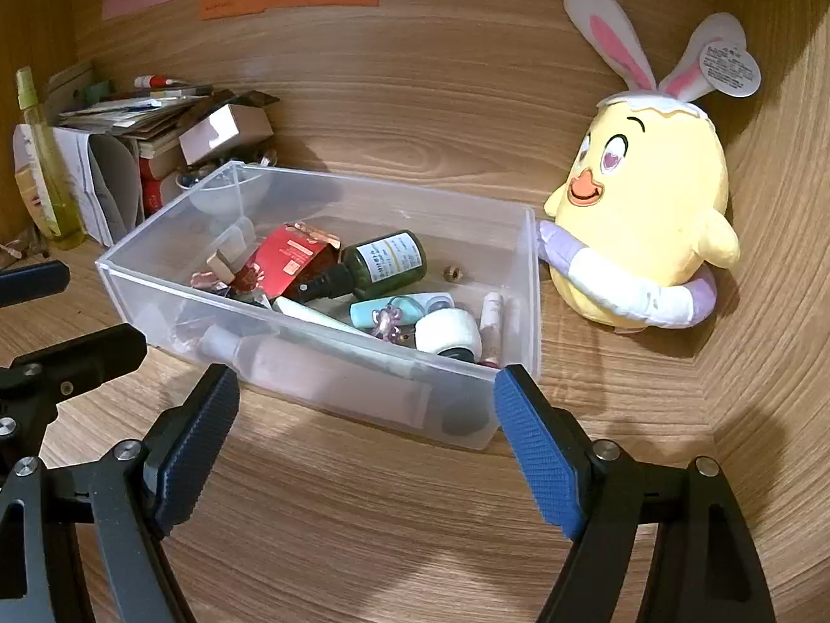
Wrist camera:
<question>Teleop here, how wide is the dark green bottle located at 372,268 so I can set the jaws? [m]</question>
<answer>About 0.039m.</answer>
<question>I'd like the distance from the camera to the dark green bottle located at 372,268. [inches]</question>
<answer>About 10.5in.</answer>
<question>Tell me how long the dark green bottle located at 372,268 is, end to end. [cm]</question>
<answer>About 9.5cm.</answer>
